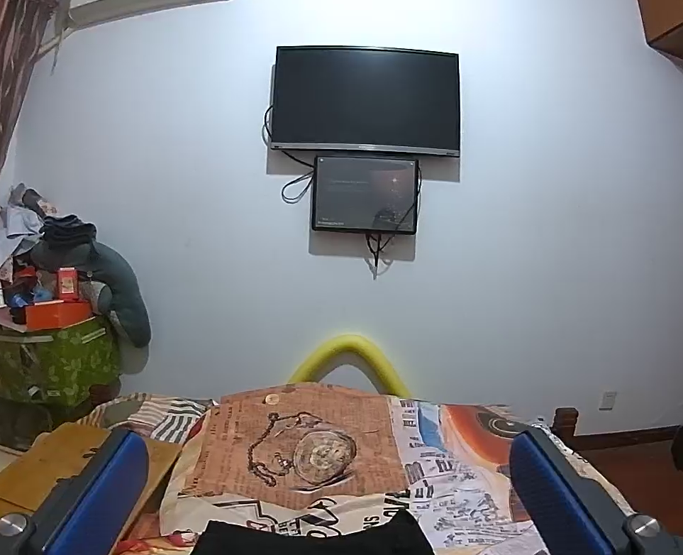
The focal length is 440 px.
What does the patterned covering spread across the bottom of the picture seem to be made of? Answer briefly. printed fabric
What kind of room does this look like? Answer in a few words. a bedroom
Straight-line distance, the yellow foam arch @ x=348, y=358 to the TV @ x=366, y=99, in m? 1.03m
Find the depth of the yellow foam arch @ x=348, y=358. (in m) 1.74m
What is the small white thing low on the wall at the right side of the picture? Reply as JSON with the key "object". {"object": "wall socket"}
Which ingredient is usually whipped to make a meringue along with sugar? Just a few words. egg whites
